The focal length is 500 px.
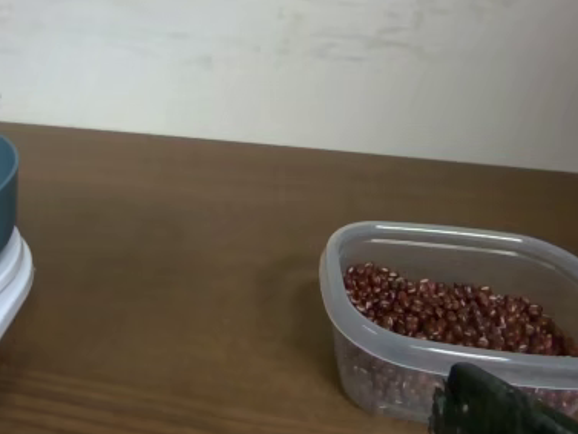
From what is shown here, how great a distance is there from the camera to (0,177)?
1.045 ft

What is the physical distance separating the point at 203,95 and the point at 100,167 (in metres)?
0.154

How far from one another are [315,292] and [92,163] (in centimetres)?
29.6

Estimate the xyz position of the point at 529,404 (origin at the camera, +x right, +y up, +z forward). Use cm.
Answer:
(3.5, -2.8, 8.1)

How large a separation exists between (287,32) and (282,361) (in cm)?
37.7

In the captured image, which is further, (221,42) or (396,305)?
(221,42)

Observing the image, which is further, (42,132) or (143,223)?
(42,132)

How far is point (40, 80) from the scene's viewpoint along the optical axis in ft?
1.869

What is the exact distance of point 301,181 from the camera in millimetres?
548

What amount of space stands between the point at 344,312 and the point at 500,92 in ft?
1.437

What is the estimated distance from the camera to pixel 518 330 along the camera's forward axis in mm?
322

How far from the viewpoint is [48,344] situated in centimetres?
30.5

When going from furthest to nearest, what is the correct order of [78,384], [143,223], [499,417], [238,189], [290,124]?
1. [290,124]
2. [238,189]
3. [143,223]
4. [78,384]
5. [499,417]

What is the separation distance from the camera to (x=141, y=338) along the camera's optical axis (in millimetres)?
324

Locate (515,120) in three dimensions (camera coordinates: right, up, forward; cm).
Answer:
(25.8, 11.3, 62.1)

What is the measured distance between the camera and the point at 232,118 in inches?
23.84

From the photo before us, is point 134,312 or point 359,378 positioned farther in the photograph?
point 134,312

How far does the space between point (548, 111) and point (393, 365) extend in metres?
0.470

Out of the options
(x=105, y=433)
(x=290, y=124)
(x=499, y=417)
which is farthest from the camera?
(x=290, y=124)

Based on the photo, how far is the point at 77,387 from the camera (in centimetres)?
28.3

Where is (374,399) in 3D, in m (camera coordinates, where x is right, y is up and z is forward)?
(0.046, -0.102, 0.293)

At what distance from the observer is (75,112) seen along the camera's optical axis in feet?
1.945

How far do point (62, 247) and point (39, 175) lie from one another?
13.9cm
